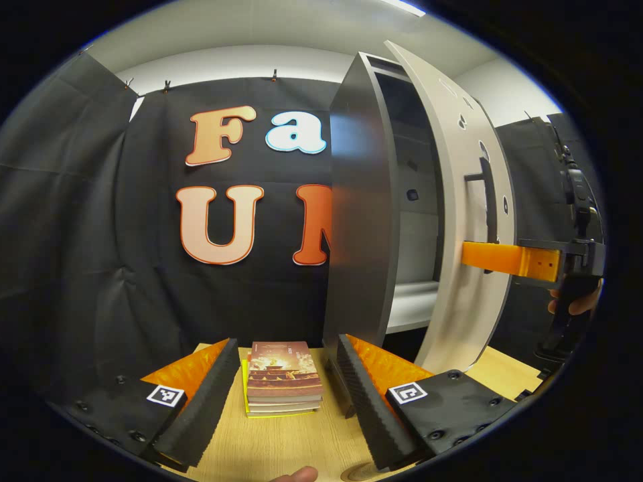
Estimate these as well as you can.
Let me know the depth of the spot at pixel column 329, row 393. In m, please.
about 0.485 m
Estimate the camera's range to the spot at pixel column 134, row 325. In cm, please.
about 53.6 cm
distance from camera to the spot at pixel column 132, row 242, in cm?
about 60.0 cm
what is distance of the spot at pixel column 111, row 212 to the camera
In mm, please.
about 510 mm
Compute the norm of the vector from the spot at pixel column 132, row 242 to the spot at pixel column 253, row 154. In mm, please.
about 629 mm
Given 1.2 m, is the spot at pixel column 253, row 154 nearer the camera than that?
yes
